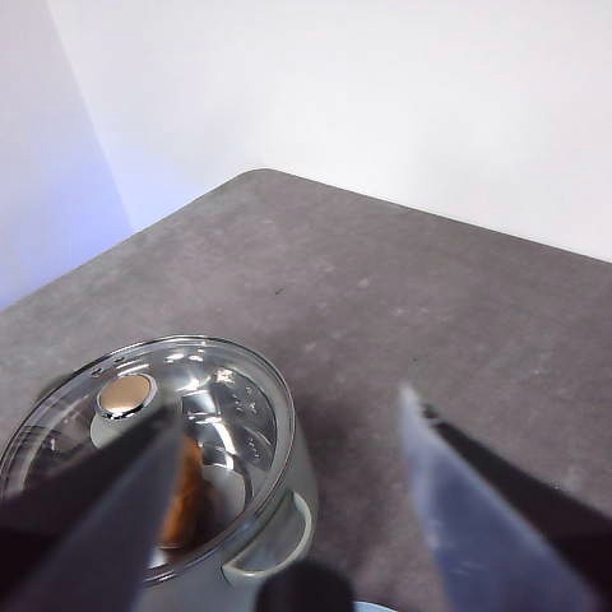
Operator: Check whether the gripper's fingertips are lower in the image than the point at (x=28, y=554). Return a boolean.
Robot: false
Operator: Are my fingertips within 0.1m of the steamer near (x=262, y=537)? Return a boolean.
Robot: false
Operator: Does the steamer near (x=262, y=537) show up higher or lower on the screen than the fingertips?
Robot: lower
